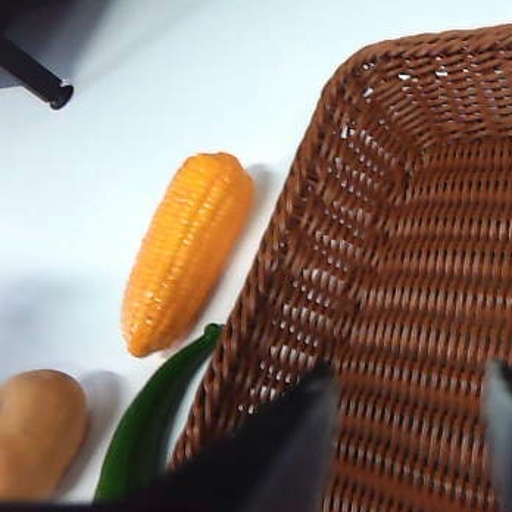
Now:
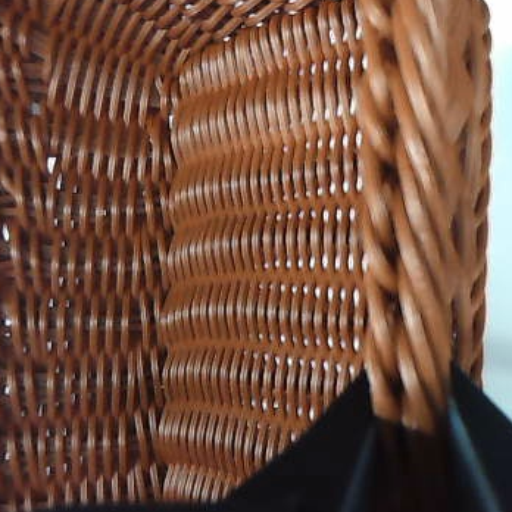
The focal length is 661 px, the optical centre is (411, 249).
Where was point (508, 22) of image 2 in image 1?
[441, 13]
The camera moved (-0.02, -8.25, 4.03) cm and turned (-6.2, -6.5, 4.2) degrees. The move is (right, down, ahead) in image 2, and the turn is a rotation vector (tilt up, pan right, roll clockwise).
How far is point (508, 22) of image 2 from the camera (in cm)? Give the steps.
Same point in image 1: (441, 13)
Lens distortion: small
Corrected for the turn = (441, 13) rotated by (6.2, 6.5, -4.2) degrees = (499, -79)
Shift in y = -79 - 22 = -101 px
Pixels from centre = -79 - 249 = -328 px
Depth = (focal length * move down - pixels from centre * move ahead) / shift = (661 * (-8.25) - (-328) * 4.03) / (-101) = (-5453.25 - (-1321.84)) / (-101) = -4131.41 / (-101) = 40.9 cm
